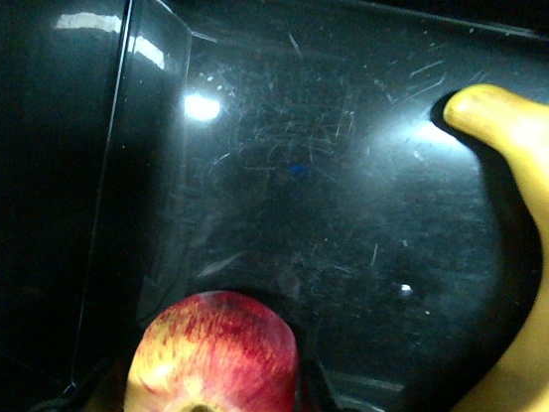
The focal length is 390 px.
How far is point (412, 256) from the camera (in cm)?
16.5
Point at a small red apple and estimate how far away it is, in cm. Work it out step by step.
Location: (207, 407)
Endpoints: (128, 378), (294, 391)
Size in the image = sqrt((294 - 128)^2 + (391 - 378)^2) = 167 px
Real size: about 5.8 cm
Depth = focal length * real size / size in the image = 390 * 5.8 / 167 = 13.5 cm
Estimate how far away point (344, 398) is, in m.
0.18
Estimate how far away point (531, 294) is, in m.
0.16
